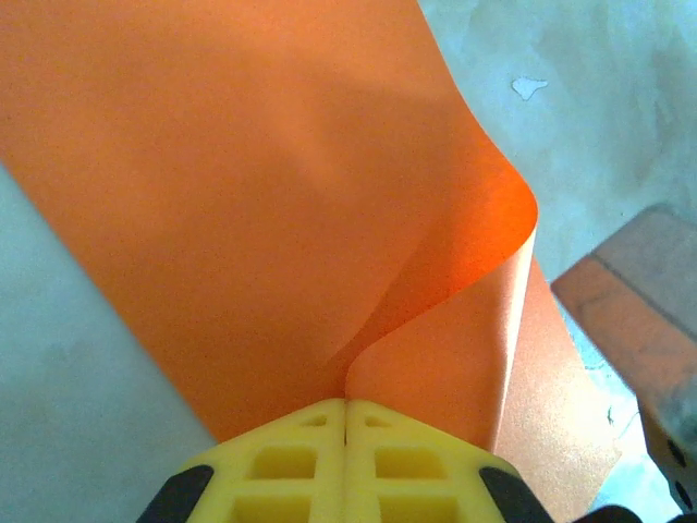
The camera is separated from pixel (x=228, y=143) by 85 mm.
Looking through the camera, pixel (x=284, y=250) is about 91 mm away.
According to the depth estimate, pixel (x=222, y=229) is 85 mm from the camera.
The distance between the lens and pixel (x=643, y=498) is 154 mm.
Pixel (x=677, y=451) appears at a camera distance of 101 mm.
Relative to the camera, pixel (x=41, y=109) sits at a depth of 71 mm.
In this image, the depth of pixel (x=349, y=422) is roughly 79 mm.
